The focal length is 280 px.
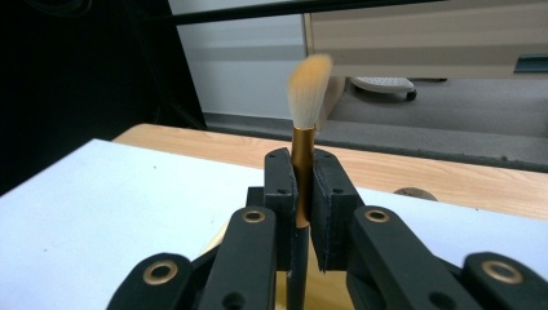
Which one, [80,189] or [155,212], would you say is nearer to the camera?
[155,212]

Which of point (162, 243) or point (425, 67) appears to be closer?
point (162, 243)

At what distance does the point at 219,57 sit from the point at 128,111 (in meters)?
0.56

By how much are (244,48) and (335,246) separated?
1.48 m

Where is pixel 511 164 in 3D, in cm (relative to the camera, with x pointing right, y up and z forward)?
(96.7, -4.1, 113.3)

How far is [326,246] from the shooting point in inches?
3.20

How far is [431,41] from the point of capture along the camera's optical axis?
1109 mm

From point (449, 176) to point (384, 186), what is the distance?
7.7 cm

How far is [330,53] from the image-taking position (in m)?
1.31

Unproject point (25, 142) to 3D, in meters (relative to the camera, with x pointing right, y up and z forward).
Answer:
(-0.988, 0.048, 1.109)

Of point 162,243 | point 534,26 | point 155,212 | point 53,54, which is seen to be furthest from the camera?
point 53,54

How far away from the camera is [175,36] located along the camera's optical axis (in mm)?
1313

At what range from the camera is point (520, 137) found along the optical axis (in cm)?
126.0

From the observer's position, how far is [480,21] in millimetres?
999

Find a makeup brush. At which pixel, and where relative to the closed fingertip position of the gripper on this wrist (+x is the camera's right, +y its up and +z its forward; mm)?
[308, 83], offset (2, 28, -27)

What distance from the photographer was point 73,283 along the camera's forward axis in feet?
0.89

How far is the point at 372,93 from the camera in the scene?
72.62 inches

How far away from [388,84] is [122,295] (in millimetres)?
1810
